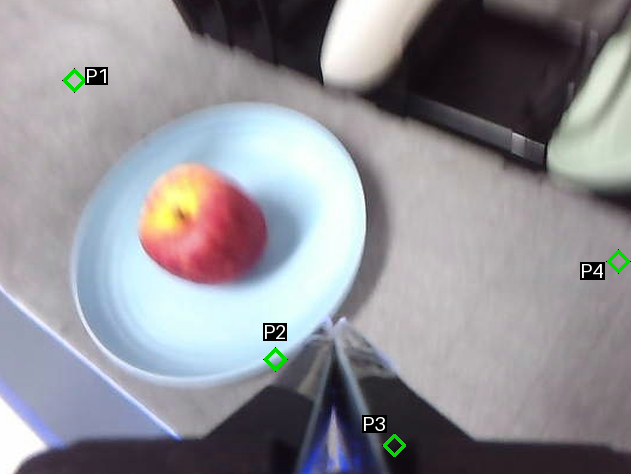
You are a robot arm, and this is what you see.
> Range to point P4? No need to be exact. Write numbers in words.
Three hundred eight millimetres.
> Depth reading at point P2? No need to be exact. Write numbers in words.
Three hundred fourteen millimetres.
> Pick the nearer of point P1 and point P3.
Point P3.
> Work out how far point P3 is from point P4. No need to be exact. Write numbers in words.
Two hundred eighty-eight millimetres.
